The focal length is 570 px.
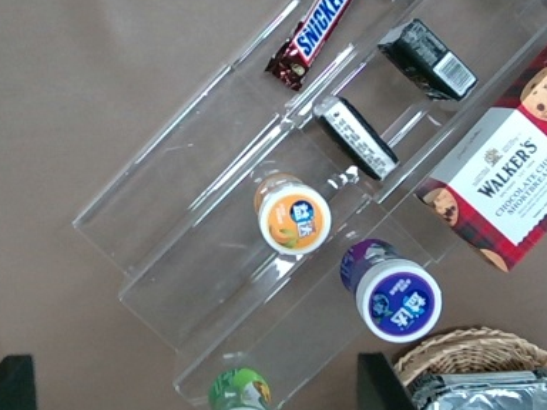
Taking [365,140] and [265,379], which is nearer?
[365,140]

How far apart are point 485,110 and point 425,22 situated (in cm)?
10.6

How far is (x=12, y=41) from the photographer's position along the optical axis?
20.65 inches

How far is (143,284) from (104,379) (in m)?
0.11

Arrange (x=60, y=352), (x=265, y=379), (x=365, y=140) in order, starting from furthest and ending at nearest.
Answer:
(x=60, y=352) > (x=265, y=379) > (x=365, y=140)

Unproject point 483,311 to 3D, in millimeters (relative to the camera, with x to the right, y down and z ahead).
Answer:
(219, 110, 620)

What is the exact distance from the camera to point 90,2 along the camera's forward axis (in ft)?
1.73

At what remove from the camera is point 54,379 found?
1.941 feet

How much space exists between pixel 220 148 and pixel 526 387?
359 millimetres

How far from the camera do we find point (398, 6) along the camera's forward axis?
55.1 centimetres

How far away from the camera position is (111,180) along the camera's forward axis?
21.86 inches

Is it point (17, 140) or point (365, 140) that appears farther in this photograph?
point (17, 140)

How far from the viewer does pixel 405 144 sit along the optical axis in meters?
0.57

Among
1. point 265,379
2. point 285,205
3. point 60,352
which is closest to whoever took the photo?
point 285,205

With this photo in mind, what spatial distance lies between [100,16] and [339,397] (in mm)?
470

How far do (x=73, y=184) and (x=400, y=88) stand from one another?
34.3 cm

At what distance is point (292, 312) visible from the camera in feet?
1.92

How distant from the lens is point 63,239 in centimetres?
56.4

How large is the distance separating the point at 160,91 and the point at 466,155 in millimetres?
292

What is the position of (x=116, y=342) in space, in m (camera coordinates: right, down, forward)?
(-0.163, 0.142, 0.587)

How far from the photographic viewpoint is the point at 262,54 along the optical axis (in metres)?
0.55

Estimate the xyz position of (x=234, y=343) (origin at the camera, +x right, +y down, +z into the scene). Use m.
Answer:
(-0.039, 0.137, 0.569)
